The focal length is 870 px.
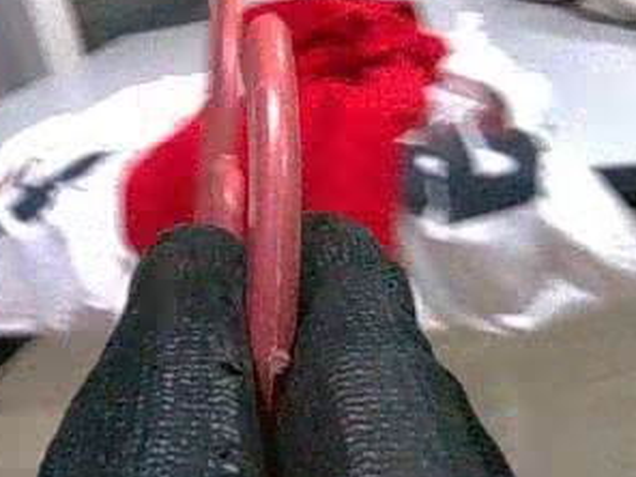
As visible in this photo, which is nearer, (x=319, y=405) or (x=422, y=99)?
(x=319, y=405)

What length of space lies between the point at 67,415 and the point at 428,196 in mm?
429

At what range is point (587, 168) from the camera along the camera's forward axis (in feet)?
1.61

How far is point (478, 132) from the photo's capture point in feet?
1.67

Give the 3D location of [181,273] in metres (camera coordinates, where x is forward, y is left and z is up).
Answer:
(0.077, 0.012, -0.003)

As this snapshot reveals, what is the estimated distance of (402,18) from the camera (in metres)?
0.67

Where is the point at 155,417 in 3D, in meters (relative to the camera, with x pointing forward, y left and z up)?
(0.061, 0.012, -0.013)

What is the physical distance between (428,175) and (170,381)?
1.438 feet

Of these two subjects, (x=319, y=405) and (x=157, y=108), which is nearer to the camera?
(x=319, y=405)

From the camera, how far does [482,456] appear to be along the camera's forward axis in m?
0.07

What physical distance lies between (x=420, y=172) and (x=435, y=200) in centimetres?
2.2

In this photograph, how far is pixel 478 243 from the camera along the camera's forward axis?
48.1 centimetres

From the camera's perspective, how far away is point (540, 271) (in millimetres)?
483

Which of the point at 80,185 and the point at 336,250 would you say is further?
the point at 80,185

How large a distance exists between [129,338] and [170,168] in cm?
48.5

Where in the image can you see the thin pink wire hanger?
[254,93]

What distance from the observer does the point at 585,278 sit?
1.560 feet

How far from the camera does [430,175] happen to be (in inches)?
19.41
